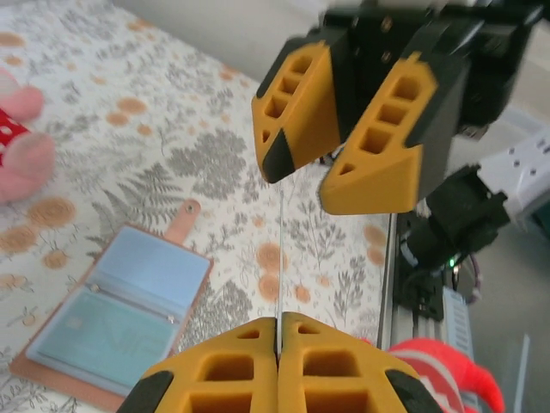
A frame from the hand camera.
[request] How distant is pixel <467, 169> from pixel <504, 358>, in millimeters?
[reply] I get 253mm.
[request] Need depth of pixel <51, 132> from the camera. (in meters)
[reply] 0.405m.
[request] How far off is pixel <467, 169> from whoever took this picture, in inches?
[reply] The depth is 15.9in.
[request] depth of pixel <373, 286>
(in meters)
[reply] I'd estimate 0.432m.
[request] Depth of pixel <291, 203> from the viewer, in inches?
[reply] The depth is 18.9in.
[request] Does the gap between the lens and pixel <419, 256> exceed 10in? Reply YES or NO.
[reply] YES
